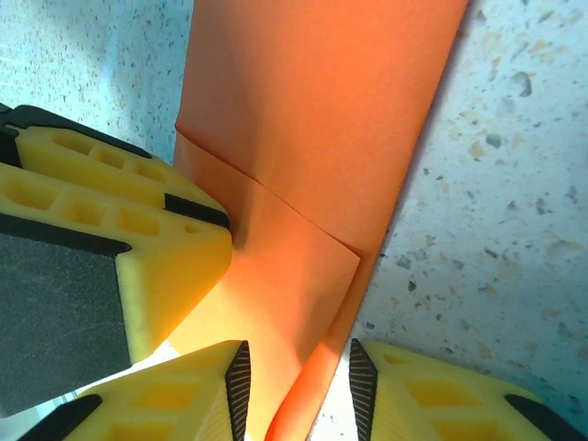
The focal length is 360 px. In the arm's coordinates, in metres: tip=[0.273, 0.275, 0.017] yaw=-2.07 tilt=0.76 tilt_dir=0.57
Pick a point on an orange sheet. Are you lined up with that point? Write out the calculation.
Orange sheet: at (307, 96)
Where the gripper would land if lowered vertically: (324, 343)
Offset right in the picture ≈ -0.005 m
Offset up in the picture ≈ 0.068 m
Picture right, in the arm's axes = (cos(yaw), sin(yaw)) = (cos(-2.07), sin(-2.07)) = (-0.479, -0.878)
Picture up, in the arm's axes = (-sin(yaw), cos(yaw)) = (0.878, -0.479)
Move = offset right × picture right + offset up × picture up = -0.005 × (-0.479, -0.878) + 0.068 × (0.878, -0.479) = (0.062, -0.028) m
New position = tip + move = (0.273, 0.275) + (0.062, -0.028) = (0.335, 0.247) m
Distance to move = √(0.062² + (-0.028)²) = 0.068 m
Lined up (within 0.02 m)? 0.068 ≥ 0.02, so no
